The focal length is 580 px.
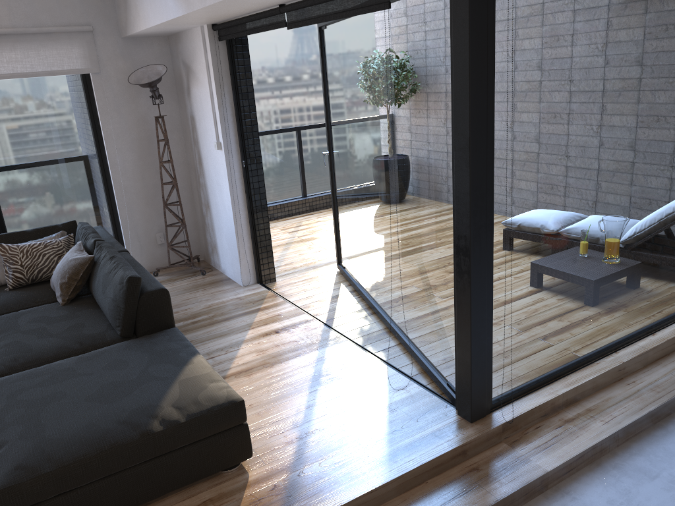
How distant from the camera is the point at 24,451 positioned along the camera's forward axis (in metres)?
2.27

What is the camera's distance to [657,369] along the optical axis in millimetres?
3361

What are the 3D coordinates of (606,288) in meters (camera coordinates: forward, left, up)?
(3.24, -1.49, -0.15)

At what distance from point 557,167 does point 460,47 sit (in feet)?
2.72

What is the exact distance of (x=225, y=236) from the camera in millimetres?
4979

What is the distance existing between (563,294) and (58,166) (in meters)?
4.12

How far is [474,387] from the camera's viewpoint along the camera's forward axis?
9.14 ft

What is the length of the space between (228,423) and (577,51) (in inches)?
90.5

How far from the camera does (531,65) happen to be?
100 inches

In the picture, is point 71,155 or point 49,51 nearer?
point 49,51

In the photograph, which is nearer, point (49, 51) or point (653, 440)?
point (653, 440)

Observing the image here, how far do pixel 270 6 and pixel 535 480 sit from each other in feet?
9.46

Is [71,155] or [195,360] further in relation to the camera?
[71,155]

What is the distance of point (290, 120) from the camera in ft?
137

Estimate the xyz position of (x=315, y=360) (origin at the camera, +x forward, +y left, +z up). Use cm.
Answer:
(357, 13, -60)

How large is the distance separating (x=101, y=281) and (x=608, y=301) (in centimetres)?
297

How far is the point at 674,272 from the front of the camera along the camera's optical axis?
358 cm

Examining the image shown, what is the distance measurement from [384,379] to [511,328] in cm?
91

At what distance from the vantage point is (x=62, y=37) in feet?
15.3

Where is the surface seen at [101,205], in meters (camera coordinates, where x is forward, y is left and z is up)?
(5.19, 2.10, 0.50)

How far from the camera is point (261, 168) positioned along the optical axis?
187 inches

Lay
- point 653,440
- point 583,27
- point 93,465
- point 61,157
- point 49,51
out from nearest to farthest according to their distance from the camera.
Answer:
point 93,465, point 583,27, point 653,440, point 49,51, point 61,157

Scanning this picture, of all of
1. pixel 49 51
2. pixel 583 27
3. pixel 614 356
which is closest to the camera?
pixel 583 27
